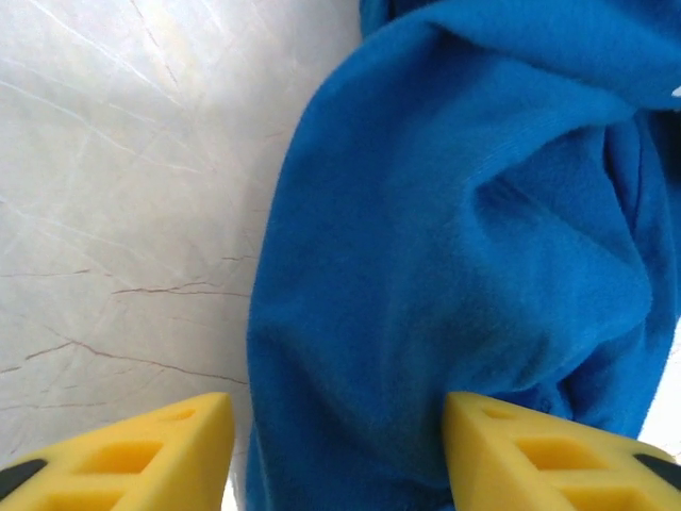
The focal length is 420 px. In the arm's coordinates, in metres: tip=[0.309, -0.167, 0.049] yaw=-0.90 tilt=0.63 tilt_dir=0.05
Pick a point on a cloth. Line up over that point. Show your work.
Cloth: at (471, 234)
Where the gripper would land: (338, 415)
Gap right in the image: about 0.019 m
Gap up in the image: about 0.038 m
Image right, in the arm's axes = (cos(yaw), sin(yaw)) = (cos(-0.90), sin(-0.90)) = (0.622, -0.783)
Image up, in the arm's axes = (-sin(yaw), cos(yaw)) = (0.783, 0.622)
Move = gap right * image right + gap up * image up = 0.019 * (0.622, -0.783) + 0.038 * (0.783, 0.622) = (0.042, 0.009) m
New position = tip + move = (0.309, -0.167) + (0.042, 0.009) = (0.351, -0.158) m
Distance to move = sqrt(0.042^2 + 0.009^2) = 0.043 m
Lined up to begin with (within 0.02 m)? 0.043 >= 0.02, so no
